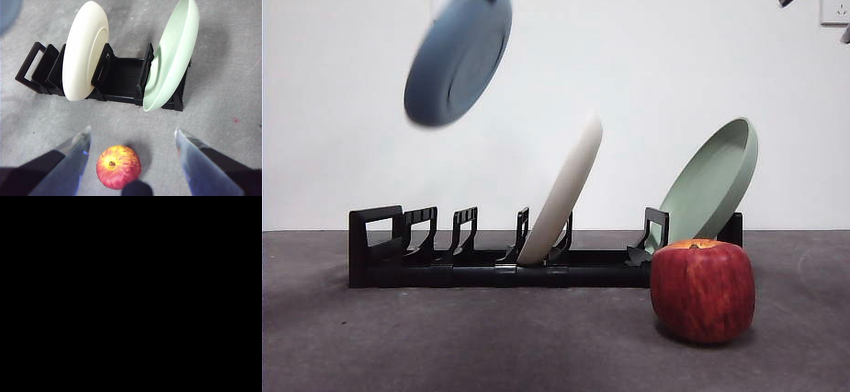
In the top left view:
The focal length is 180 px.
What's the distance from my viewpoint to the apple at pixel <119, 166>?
29.4 cm.
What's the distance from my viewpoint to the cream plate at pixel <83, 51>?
29.5 cm.
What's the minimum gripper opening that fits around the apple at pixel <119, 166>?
7.2 cm.
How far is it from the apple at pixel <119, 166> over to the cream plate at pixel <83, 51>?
19.4 cm.
